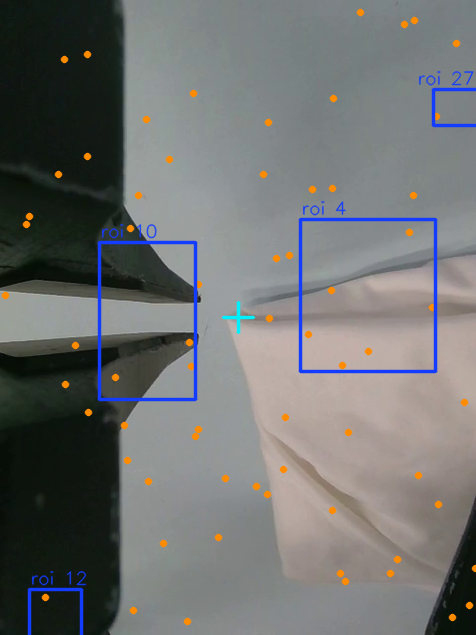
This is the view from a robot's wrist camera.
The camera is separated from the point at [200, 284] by 23.5 cm.
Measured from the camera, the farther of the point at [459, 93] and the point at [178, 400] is the point at [178, 400].
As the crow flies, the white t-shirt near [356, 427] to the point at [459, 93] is 15.7 cm.
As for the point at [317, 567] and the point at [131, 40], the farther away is the point at [317, 567].
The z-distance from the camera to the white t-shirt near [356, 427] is 19.7 cm.
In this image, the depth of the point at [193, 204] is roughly 21.9 cm.
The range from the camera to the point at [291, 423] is 20.9 cm.
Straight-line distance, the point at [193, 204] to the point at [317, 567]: 23.4 cm.
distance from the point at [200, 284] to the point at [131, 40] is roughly 13.3 cm
